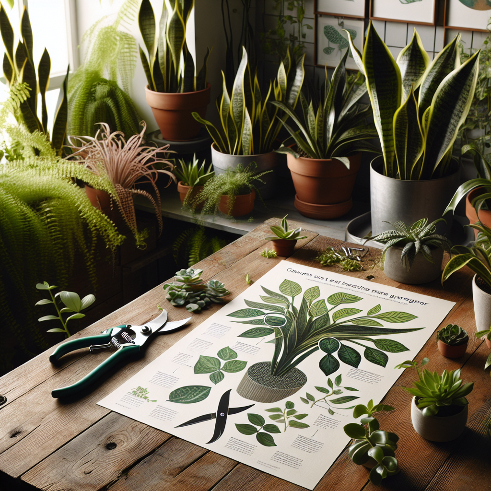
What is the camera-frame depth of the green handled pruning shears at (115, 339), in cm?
108.9
